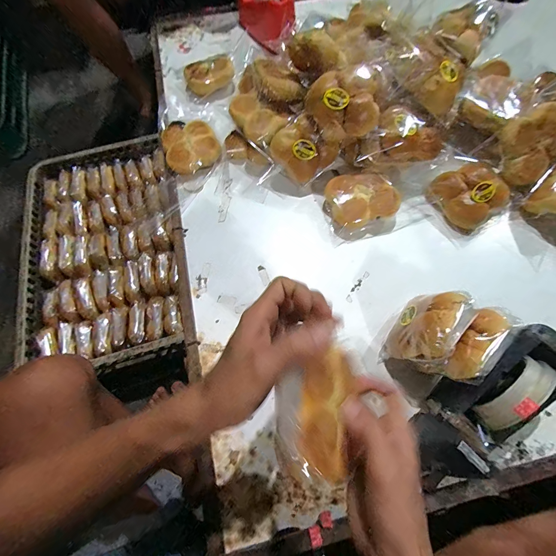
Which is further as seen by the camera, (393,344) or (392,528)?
(393,344)

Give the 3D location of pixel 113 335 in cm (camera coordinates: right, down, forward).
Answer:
(-35.3, 12.3, 63.4)

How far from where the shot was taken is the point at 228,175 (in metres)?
0.577

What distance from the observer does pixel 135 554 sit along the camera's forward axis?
1.047 ft

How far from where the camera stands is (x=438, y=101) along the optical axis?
0.472m

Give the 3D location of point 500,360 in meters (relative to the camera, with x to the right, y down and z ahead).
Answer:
(0.258, 0.095, 0.342)

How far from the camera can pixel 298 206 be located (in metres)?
0.549

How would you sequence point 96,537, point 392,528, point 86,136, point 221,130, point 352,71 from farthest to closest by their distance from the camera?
point 86,136, point 221,130, point 352,71, point 96,537, point 392,528

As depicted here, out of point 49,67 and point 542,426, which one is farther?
point 49,67

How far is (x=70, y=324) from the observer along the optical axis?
662 mm

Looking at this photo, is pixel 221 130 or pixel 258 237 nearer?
pixel 258 237

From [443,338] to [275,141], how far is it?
0.412 meters

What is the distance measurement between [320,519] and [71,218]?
84.7 cm

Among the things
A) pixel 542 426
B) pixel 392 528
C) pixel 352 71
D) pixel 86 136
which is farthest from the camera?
pixel 86 136

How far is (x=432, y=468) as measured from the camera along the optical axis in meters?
0.375

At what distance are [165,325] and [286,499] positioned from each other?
409 mm

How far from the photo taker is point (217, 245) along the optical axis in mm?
527

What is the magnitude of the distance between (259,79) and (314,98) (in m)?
0.118

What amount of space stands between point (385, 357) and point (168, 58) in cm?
85.7

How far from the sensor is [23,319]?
2.041 ft

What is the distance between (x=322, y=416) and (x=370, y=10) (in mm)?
868

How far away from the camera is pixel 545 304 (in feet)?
1.516

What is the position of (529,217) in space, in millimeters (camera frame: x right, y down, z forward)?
(424, -102, 498)
